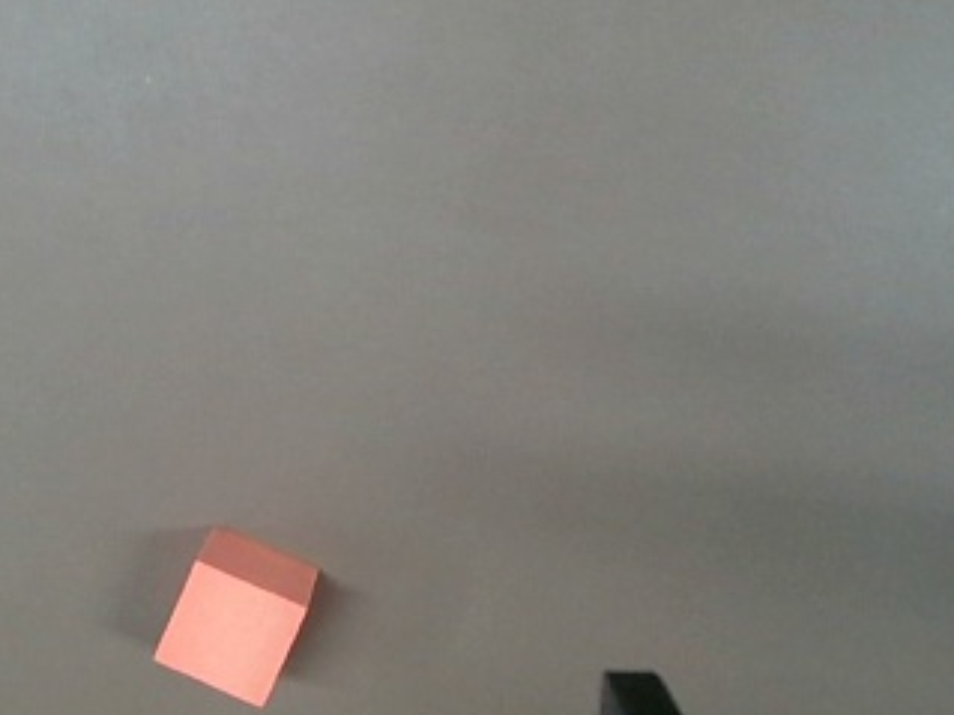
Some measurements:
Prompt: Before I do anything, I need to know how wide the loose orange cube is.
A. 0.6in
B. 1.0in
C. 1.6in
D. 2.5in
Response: D. 2.5in

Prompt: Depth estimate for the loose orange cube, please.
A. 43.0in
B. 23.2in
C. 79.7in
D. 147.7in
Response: B. 23.2in

